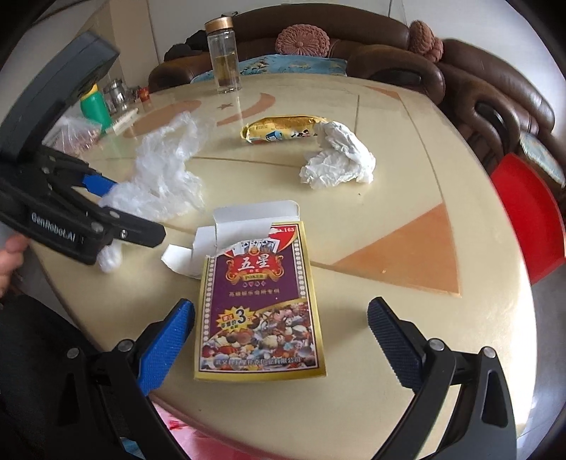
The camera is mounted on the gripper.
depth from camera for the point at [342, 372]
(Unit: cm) 9
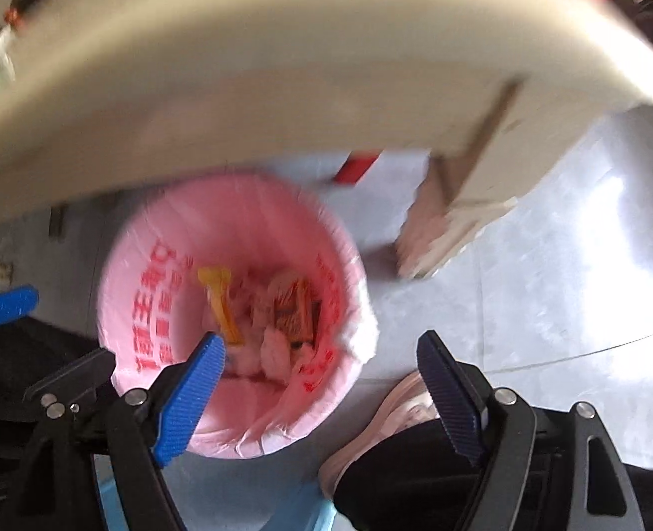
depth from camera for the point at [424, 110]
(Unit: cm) 13
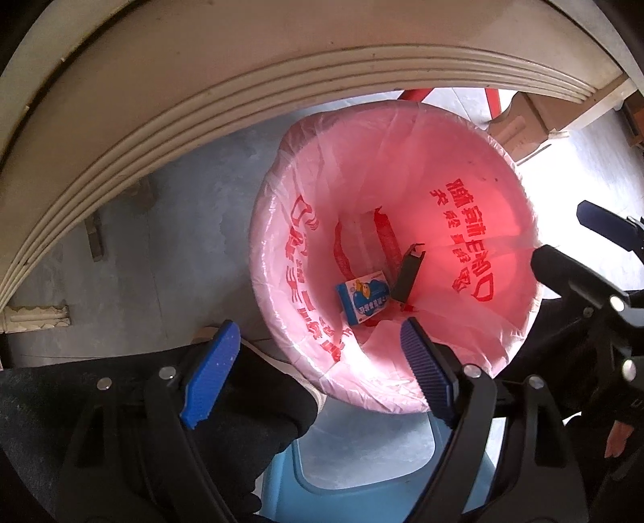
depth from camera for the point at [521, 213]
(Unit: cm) 17
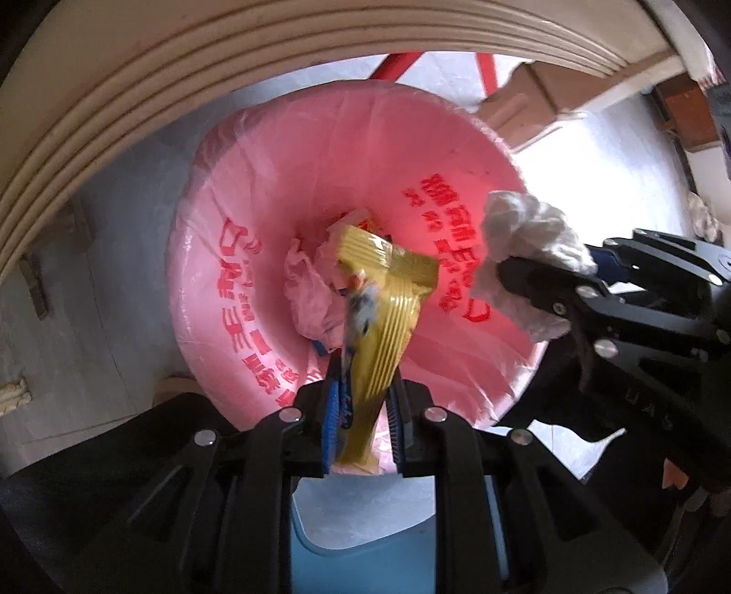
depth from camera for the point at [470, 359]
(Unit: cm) 21
